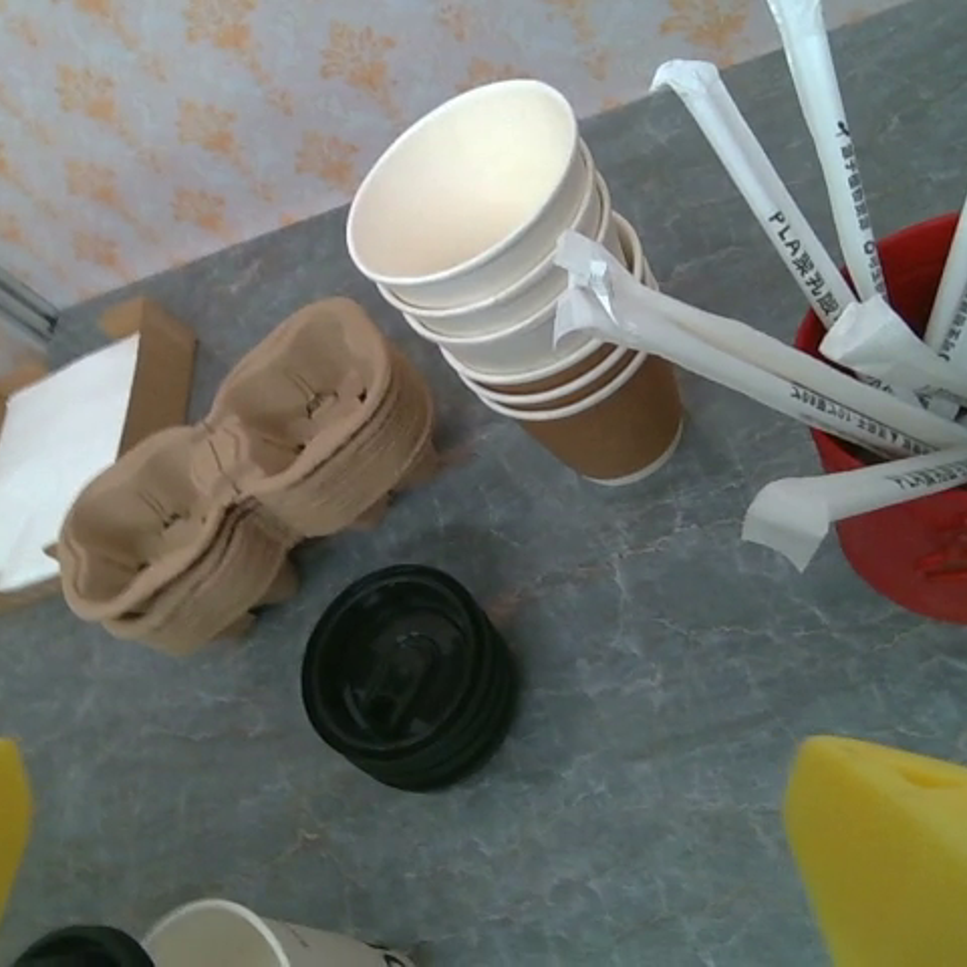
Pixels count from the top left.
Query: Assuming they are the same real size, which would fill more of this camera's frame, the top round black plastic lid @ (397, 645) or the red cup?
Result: The red cup
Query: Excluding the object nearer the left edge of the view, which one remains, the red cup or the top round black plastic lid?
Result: The red cup
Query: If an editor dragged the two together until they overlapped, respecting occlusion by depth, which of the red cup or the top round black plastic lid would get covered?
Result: The top round black plastic lid
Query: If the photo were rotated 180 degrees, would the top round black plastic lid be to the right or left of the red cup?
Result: Right
